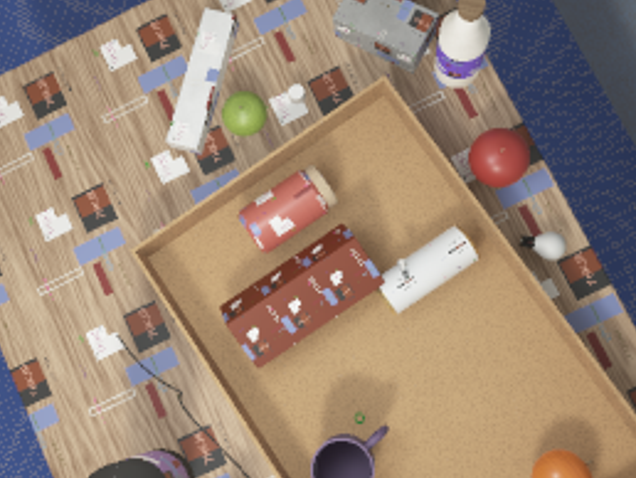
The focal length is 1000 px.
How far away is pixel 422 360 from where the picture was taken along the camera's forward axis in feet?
4.327

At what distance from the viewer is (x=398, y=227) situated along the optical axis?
4.411ft

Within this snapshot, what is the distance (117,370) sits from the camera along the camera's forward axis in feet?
4.413

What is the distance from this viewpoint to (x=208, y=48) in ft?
4.460

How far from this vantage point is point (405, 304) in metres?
1.290

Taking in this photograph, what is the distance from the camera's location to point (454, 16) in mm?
1199

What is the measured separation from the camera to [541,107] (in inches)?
82.64

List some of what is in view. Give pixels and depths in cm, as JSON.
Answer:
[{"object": "mug", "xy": [346, 466], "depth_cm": 130.3}]

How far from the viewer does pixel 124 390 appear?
1341 millimetres
